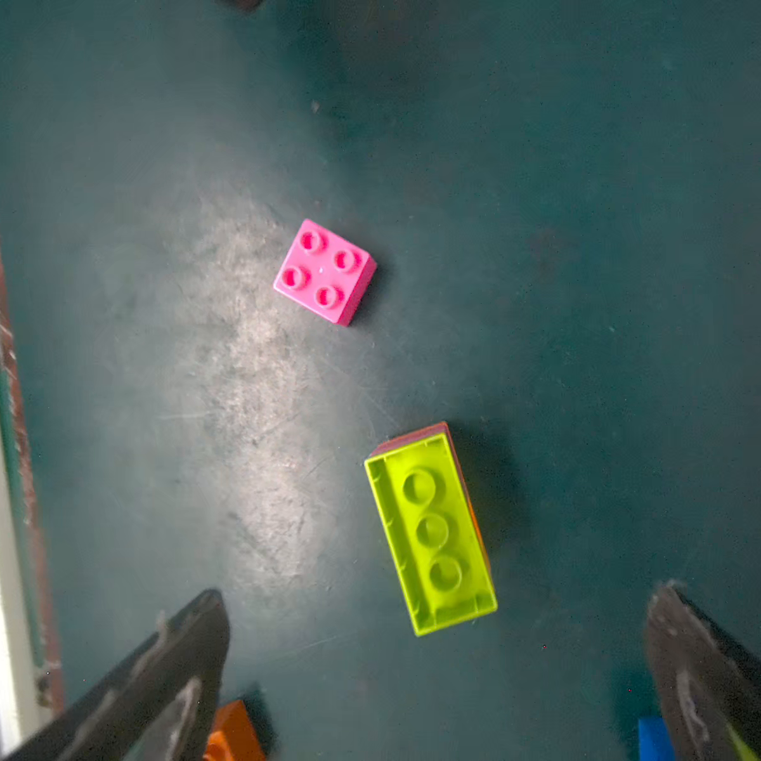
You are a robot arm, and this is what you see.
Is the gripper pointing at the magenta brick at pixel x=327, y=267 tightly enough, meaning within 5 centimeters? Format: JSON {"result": false}
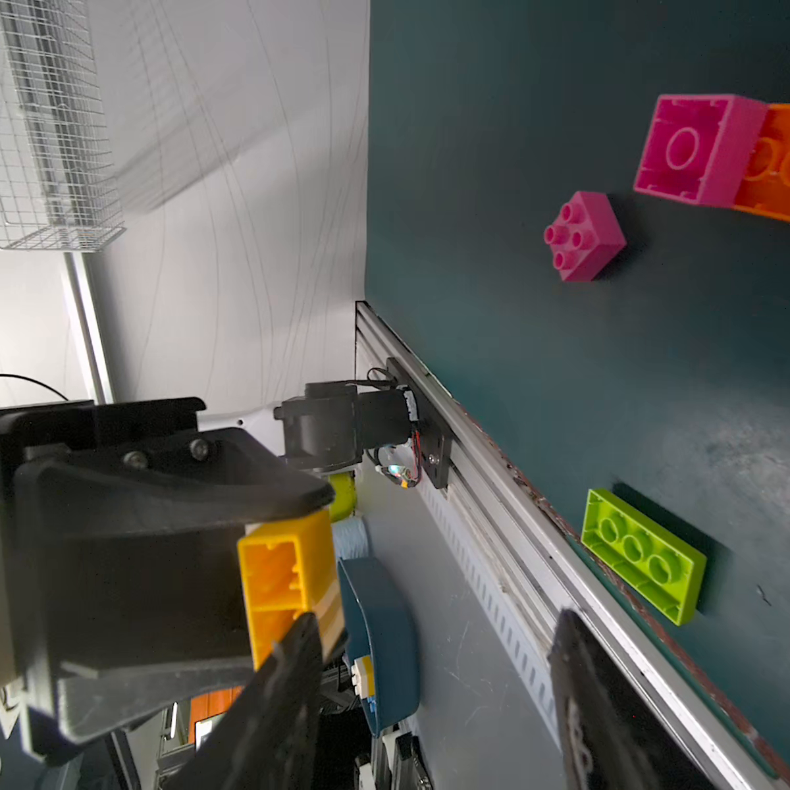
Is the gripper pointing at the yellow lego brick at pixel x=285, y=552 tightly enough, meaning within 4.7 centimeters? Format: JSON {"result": true}
